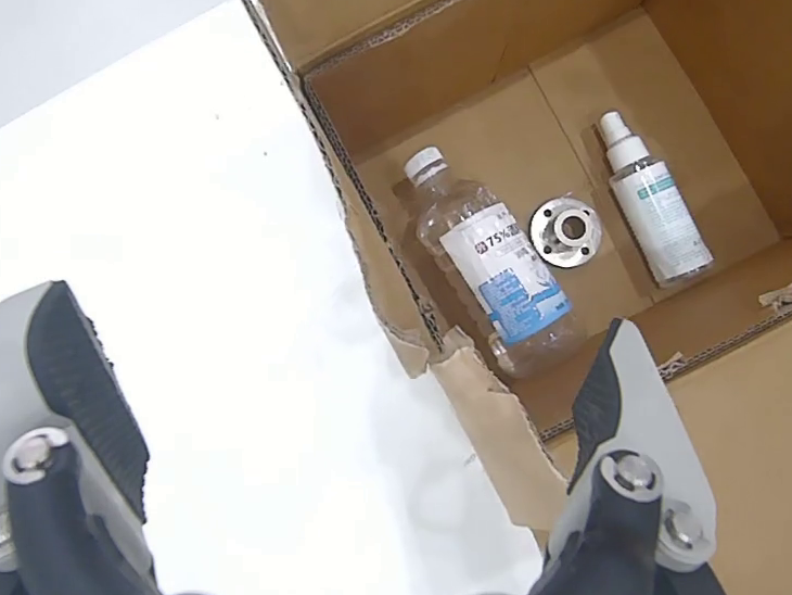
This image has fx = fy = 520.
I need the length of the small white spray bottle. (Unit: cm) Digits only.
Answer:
13.9
